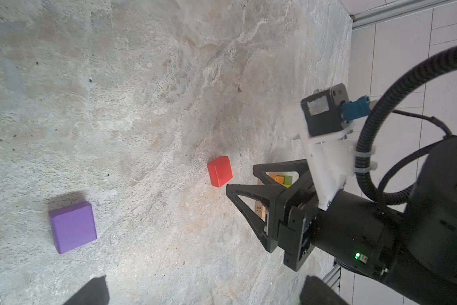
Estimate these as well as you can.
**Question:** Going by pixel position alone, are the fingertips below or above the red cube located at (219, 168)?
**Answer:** The fingertips appear below the red cube located at (219, 168) in the photo.

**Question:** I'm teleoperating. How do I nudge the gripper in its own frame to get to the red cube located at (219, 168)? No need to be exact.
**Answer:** It's 1 inch to the right, 2 inches down and 8 inches forward in the gripper's frame.

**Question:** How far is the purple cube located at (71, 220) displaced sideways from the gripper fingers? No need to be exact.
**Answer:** 4 inches to the left.

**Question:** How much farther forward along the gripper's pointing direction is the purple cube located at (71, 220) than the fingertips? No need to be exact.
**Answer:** Approx. 3 inches.

